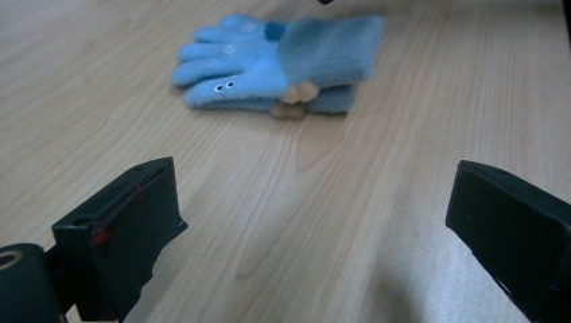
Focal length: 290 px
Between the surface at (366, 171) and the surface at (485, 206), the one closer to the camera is the surface at (485, 206).
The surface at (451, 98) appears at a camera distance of 17.5 centimetres.
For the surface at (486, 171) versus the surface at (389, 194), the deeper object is the surface at (389, 194).
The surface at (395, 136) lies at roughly 16.0 centimetres from the camera.
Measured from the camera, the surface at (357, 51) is 14.6 centimetres away.
